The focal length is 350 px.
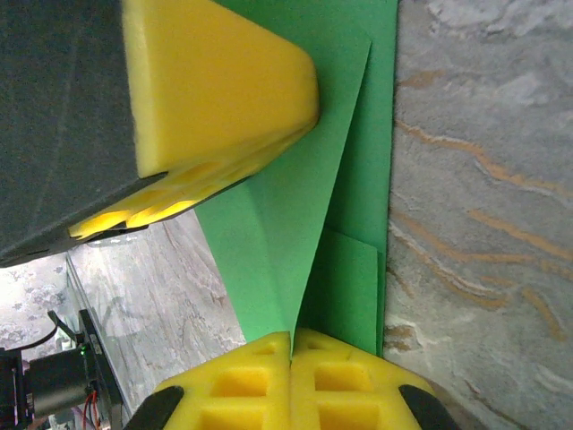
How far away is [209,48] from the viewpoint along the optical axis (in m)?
0.063

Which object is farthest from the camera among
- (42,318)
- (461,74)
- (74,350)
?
(42,318)

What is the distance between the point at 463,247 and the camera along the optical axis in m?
0.063

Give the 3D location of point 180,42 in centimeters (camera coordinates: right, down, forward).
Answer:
(-1.8, -3.0, 6.0)

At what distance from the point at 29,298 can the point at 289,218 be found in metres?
0.725

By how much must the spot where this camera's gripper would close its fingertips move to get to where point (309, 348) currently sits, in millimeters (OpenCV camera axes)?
(4, -5, -14)

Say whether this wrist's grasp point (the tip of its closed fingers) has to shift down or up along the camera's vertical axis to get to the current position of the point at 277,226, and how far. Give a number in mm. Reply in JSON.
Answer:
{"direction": "up", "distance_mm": 32}

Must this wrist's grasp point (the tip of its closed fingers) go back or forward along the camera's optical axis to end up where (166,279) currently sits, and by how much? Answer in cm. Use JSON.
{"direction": "forward", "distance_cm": 10.2}

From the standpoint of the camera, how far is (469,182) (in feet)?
0.199

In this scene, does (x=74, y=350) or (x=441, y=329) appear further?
(x=74, y=350)

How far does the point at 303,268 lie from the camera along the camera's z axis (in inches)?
3.76

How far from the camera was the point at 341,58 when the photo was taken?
0.258 ft

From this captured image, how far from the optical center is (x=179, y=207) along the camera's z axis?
0.106 m

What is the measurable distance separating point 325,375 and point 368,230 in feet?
0.105

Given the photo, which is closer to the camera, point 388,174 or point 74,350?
point 388,174

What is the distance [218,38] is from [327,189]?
0.133ft

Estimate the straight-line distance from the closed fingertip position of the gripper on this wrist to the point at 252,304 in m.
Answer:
0.029

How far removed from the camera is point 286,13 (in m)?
0.089

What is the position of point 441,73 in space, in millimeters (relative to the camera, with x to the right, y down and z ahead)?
(28, -26, 63)

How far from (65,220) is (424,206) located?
67mm

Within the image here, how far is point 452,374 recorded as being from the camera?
6.6 centimetres

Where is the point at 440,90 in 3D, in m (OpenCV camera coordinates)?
(0.028, -0.023, 0.064)

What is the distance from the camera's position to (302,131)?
0.262ft

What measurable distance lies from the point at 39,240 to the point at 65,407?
0.421m

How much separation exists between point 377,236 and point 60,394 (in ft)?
1.426

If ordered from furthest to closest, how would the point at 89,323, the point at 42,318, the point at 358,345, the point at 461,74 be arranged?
the point at 42,318 → the point at 89,323 → the point at 358,345 → the point at 461,74
